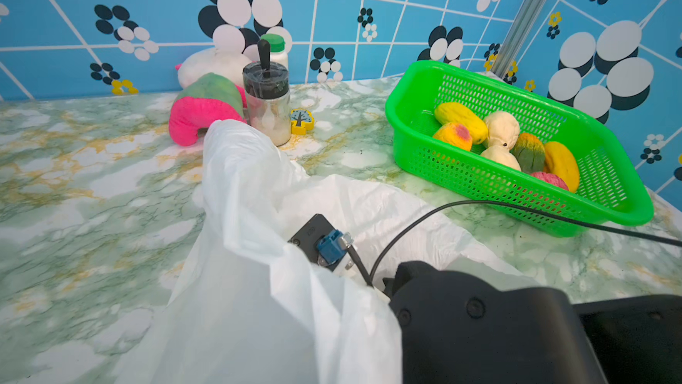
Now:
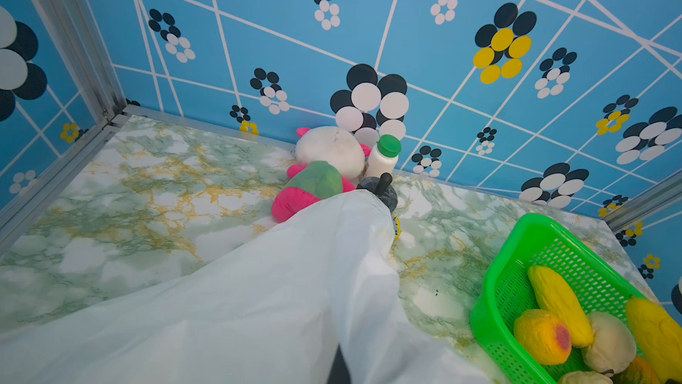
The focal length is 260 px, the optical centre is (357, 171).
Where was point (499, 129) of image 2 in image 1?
[373, 7]
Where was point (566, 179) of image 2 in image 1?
[448, 42]
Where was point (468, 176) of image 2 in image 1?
[368, 68]
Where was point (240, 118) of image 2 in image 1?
[107, 78]
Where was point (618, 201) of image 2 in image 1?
[494, 50]
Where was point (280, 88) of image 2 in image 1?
[136, 25]
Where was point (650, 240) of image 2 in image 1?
[524, 71]
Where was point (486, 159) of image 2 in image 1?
[376, 44]
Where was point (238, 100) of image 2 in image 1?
[94, 56]
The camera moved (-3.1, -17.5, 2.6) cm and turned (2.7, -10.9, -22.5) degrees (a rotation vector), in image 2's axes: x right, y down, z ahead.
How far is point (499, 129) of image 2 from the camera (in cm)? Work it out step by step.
Match in image 1: (373, 7)
Lens distortion: small, but non-square pixels can throw off triangulation
Depth ~ 53.5 cm
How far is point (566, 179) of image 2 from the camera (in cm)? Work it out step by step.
Match in image 1: (448, 42)
Lens distortion: small, but non-square pixels can throw off triangulation
Depth ~ 63.7 cm
